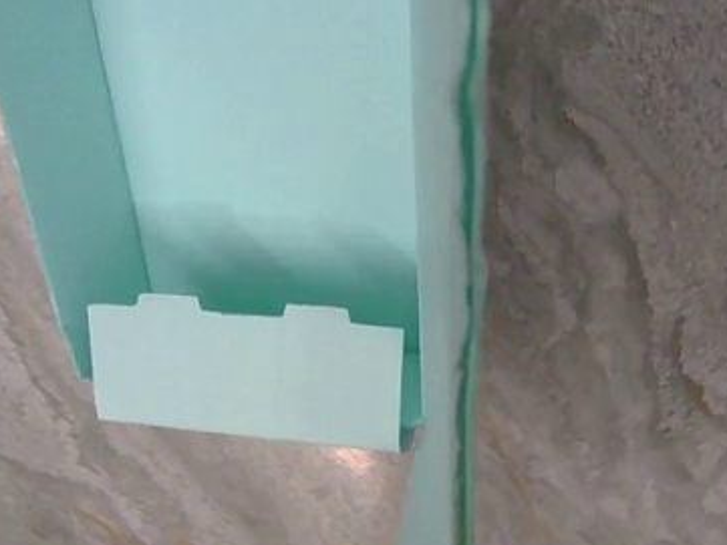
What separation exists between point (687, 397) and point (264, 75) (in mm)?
177

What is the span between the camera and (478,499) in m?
0.288

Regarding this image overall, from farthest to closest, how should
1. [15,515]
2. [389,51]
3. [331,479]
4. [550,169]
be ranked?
[15,515]
[331,479]
[550,169]
[389,51]

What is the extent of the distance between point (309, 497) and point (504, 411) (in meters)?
0.082

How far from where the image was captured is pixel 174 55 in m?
0.239

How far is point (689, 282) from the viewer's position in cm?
25.5

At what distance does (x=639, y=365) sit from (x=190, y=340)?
0.150 m

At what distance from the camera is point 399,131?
233 millimetres

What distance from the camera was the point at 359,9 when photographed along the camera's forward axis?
223mm

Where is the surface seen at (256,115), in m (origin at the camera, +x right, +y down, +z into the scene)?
(-0.031, -0.046, 0.242)

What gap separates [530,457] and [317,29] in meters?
0.163

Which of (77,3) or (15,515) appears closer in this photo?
(77,3)

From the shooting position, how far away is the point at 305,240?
25.4 cm

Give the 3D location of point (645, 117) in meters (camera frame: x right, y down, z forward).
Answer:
(0.089, -0.049, 0.244)

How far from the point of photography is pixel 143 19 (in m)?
0.236

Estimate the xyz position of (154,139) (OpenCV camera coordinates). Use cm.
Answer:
(-6.3, -4.0, 25.2)

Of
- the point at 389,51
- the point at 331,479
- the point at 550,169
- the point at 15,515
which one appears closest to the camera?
the point at 389,51

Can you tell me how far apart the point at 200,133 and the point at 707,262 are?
0.552 feet

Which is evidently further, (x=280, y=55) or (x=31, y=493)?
(x=31, y=493)

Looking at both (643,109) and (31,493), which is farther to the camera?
(31,493)

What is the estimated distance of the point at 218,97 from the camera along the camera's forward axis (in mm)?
242

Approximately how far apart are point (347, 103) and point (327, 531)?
0.163m

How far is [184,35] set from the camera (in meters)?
0.236
